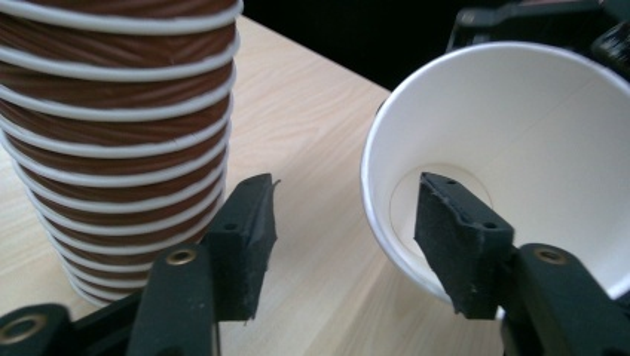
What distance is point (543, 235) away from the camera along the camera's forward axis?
0.15 meters

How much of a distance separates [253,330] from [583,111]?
19.9cm

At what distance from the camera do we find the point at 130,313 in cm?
6.6

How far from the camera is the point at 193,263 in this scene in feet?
0.21

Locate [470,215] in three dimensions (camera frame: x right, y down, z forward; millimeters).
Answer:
(37, 9, 78)

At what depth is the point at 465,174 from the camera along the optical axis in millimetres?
180

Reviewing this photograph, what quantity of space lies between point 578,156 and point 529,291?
0.11 metres

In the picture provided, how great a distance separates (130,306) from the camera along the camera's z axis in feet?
0.22

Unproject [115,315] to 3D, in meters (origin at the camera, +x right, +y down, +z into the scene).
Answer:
(-0.040, 0.027, 0.064)

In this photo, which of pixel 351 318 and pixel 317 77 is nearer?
pixel 351 318

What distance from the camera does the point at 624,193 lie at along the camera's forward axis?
0.13 m

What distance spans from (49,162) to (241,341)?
0.13 metres

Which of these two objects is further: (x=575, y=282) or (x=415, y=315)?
(x=415, y=315)

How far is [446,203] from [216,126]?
0.09 metres

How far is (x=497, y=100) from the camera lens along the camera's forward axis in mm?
148

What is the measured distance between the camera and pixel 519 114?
0.15 meters

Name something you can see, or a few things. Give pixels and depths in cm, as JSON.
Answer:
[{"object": "cup", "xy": [520, 134], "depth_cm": 15.5}]
